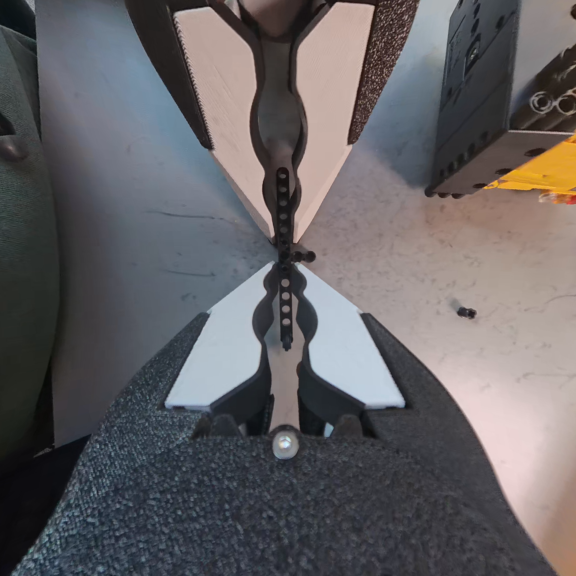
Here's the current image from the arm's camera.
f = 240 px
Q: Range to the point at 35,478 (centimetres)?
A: It's roughly 14.6 centimetres from the lens.
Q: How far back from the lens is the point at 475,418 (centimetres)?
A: About 17.0 centimetres.
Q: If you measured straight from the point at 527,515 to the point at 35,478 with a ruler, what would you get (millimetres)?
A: Around 330 millimetres.
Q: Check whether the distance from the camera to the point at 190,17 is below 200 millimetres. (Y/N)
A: Y
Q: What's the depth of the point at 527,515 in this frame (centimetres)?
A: Roughly 17.5 centimetres.
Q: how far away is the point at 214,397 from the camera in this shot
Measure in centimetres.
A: Roughly 6.4 centimetres from the viewpoint.
